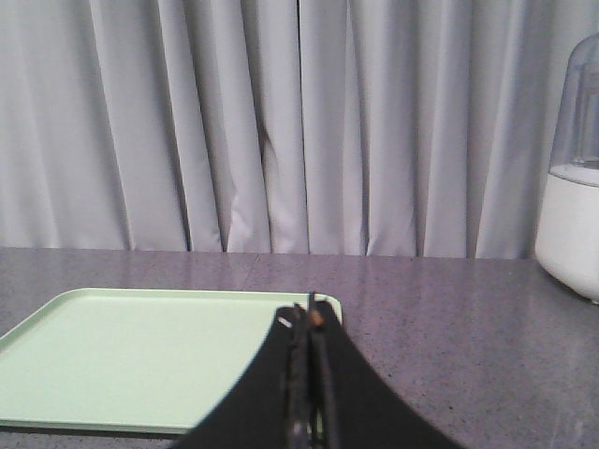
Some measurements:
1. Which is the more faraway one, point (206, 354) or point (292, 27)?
Point (292, 27)
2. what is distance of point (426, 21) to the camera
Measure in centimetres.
About 70.8 cm
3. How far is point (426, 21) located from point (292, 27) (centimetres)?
About 20.5 cm
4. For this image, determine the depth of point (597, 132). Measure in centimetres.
About 65.8 cm
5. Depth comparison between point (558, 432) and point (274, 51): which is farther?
Point (274, 51)
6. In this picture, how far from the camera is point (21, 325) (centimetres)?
About 54.0 cm
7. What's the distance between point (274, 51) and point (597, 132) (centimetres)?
About 49.1 cm
